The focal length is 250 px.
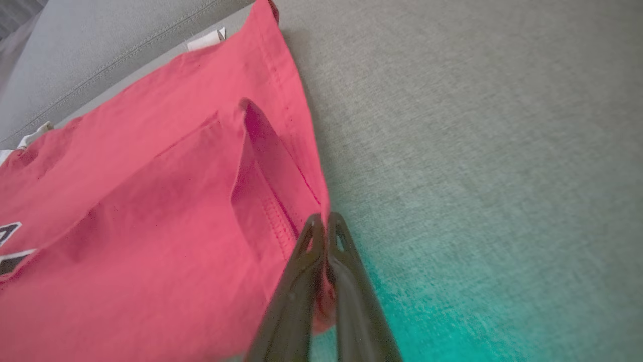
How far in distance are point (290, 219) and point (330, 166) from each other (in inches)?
1.40

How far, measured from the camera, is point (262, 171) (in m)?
0.115

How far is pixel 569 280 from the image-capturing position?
3.41 inches

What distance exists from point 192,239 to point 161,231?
20 millimetres

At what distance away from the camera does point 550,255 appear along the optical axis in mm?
91

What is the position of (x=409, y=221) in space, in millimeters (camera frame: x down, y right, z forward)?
(9, 38, 107)

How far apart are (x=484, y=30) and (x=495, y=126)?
68 millimetres

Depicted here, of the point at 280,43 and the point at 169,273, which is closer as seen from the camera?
the point at 169,273

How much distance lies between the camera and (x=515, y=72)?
0.122 meters

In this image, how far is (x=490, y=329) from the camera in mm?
86

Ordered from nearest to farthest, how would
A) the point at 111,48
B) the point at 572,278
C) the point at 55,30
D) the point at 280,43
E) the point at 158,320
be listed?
the point at 572,278 → the point at 158,320 → the point at 280,43 → the point at 111,48 → the point at 55,30

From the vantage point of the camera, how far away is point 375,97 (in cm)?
13.5

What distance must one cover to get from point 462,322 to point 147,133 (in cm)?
20.7

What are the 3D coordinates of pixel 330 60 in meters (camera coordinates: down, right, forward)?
(-0.089, 0.006, 0.156)

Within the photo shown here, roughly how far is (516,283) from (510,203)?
0.104ft

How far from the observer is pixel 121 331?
4.39 inches

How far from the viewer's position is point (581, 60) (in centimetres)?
11.6

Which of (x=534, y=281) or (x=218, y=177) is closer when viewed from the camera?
(x=534, y=281)

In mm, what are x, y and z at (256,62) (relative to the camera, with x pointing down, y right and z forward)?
(-87, -40, 153)

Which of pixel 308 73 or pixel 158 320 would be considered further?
pixel 308 73

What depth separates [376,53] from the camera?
0.490 ft

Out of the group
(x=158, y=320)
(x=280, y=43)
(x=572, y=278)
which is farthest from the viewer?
(x=280, y=43)

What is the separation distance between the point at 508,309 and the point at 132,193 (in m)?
0.173
